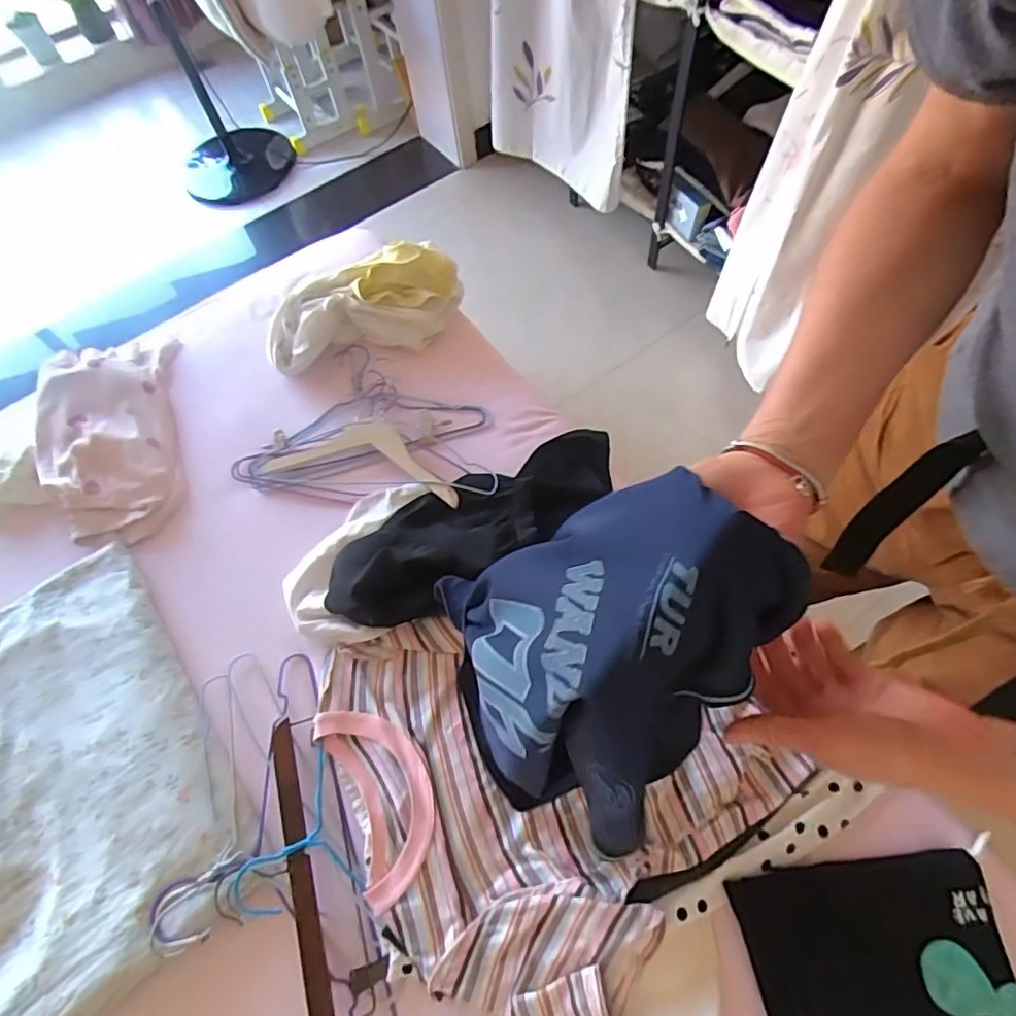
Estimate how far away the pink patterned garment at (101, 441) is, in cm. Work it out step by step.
Edges: (127, 345), (127, 543)
True size ~ 30.9 cm
Size in pixels = 543 - 345 = 198 px
Focal length ~ 590 px
Distance from the camera = focal length * true size / size in pixels = 590 * 30.9 / 198 = 92.1 cm
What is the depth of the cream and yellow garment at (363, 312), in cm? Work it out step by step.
Edges: (269, 327), (462, 287)
True size ~ 32.2 cm
Size in pixels = sqrt((462 - 269)**2 + (327 - 287)**2) = 197 px
Distance from the camera = focal length * true size / size in pixels = 590 * 32.2 / 197 = 96.4 cm
